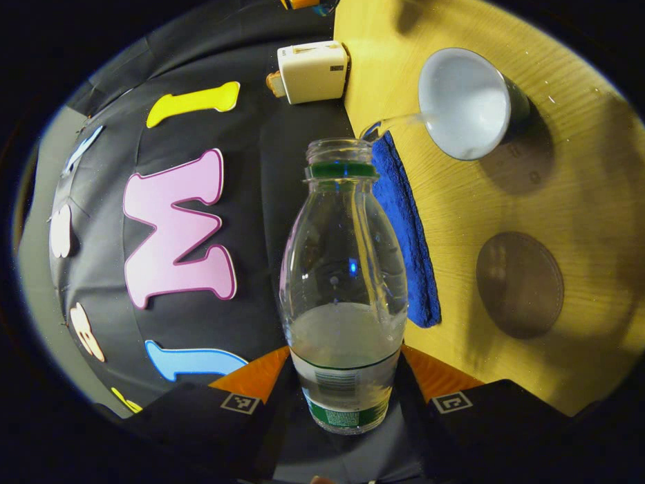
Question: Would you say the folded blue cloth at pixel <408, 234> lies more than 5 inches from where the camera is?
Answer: yes

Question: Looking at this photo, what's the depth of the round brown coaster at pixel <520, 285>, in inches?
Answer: Looks like 4.3 inches.

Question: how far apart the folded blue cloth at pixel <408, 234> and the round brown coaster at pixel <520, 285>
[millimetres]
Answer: Close to 174 millimetres.

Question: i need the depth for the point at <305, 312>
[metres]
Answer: I'd say 0.085 metres.

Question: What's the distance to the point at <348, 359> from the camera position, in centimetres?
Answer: It's 8.1 centimetres away.

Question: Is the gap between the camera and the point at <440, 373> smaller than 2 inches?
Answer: no

